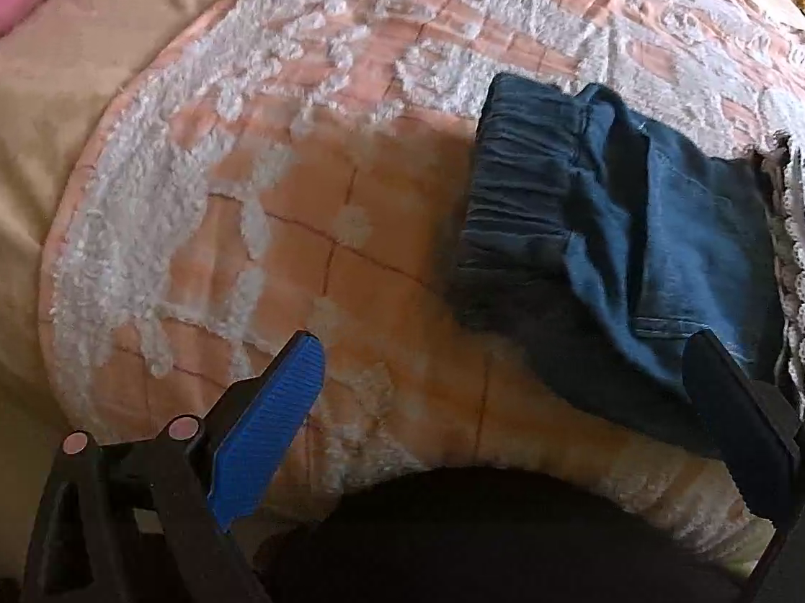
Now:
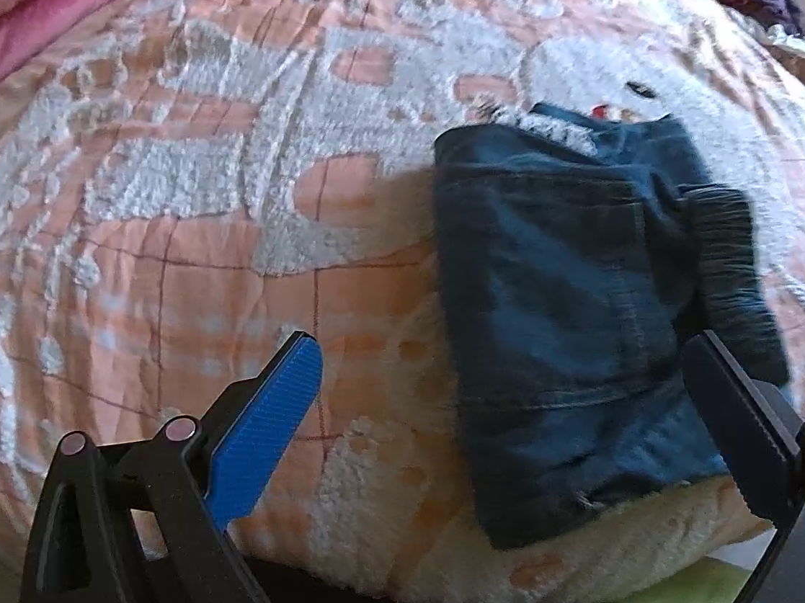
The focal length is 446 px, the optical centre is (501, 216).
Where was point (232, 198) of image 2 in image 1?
hidden
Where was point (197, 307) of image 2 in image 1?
hidden
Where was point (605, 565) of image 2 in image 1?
hidden
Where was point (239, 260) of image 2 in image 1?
hidden
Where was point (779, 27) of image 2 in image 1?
out of view
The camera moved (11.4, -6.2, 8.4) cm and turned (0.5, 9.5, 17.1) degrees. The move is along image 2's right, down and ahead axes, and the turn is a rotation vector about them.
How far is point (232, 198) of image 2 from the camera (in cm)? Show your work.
In image 1: hidden, so can't triangulate
Estimated depth ≈ 19.3 cm
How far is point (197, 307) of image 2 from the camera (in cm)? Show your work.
In image 1: hidden, so can't triangulate
Estimated depth ≈ 15.8 cm
